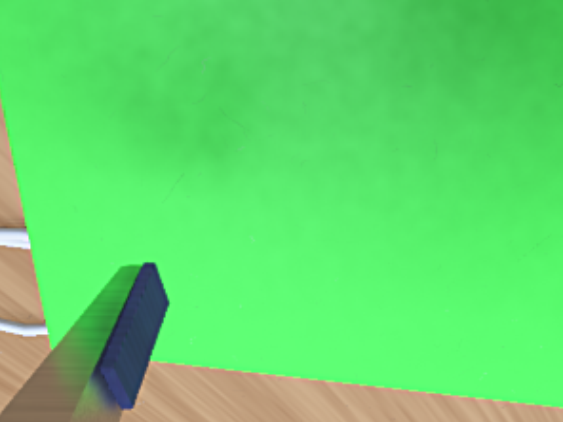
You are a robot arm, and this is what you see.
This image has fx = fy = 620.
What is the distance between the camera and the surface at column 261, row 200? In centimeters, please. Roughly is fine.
12 centimeters from the camera.
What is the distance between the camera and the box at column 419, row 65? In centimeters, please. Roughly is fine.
9 centimeters from the camera.
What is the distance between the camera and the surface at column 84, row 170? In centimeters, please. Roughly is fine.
12 centimeters from the camera.
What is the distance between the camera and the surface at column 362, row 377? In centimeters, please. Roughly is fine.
15 centimeters from the camera.
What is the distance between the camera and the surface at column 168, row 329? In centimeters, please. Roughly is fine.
14 centimeters from the camera.
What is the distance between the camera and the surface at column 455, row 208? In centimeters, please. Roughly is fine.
11 centimeters from the camera.
